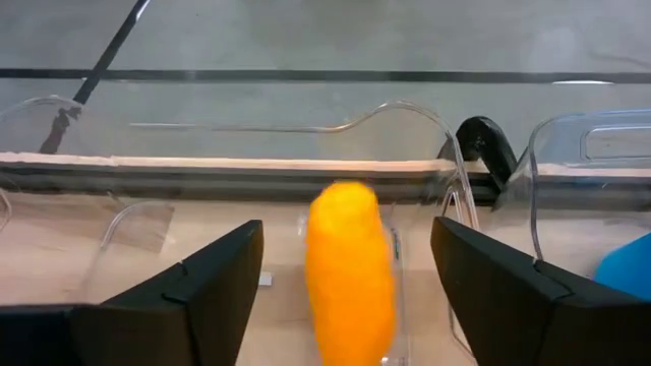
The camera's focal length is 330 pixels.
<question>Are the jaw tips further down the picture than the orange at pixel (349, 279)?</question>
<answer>no</answer>
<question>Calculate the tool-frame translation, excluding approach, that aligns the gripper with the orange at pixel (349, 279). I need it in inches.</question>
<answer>right 0.1 and down 2.4</answer>
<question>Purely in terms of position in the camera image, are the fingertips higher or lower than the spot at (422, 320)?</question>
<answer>higher</answer>
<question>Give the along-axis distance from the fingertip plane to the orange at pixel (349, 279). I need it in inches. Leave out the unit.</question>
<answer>2.3</answer>
